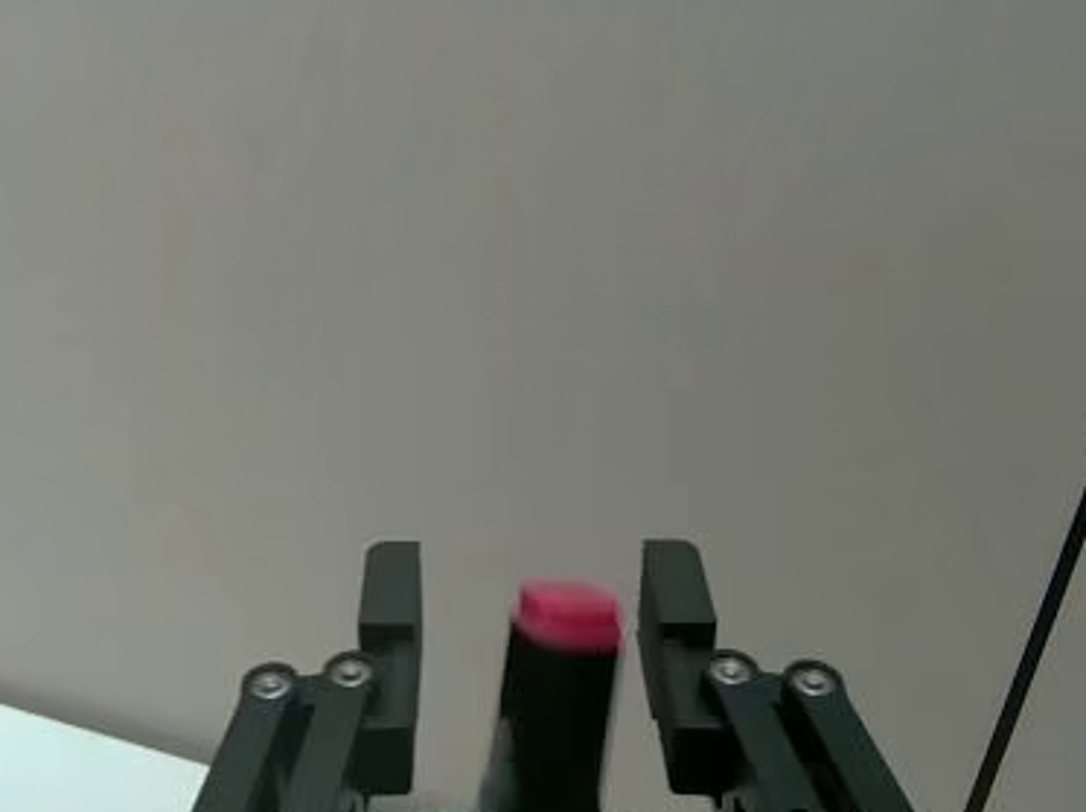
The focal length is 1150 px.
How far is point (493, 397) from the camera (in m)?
0.292
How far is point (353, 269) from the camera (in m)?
0.289
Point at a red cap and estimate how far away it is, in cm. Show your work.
Location: (566, 618)
Opposite edges: (516, 617), (618, 617)
Apparent size = 618 - 516 = 102 px
Physical size ≈ 1.4 cm
Distance = focal length * physical size / apparent size = 1150 * 1.4 / 102 = 15.8 cm
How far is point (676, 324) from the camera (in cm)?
27.7
